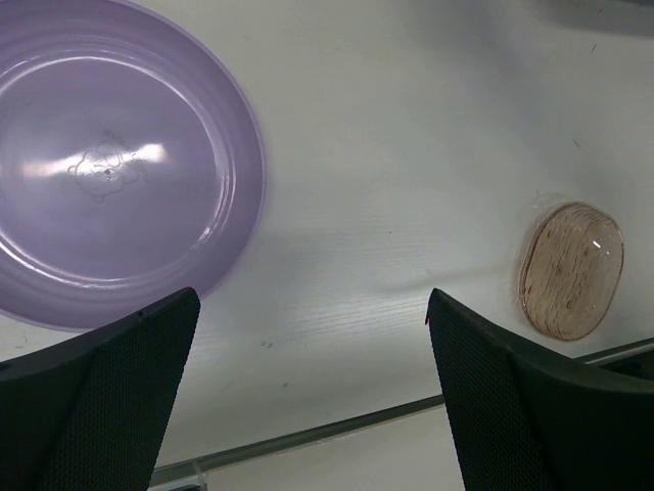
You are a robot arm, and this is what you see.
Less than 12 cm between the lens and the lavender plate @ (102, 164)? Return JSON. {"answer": false}
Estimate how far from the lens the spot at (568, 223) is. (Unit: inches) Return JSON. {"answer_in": 16.7}
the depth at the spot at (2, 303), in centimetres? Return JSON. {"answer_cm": 23.1}
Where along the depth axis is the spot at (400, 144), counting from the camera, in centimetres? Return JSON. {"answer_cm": 33.7}
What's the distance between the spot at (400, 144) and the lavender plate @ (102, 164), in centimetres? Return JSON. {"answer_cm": 22.3}
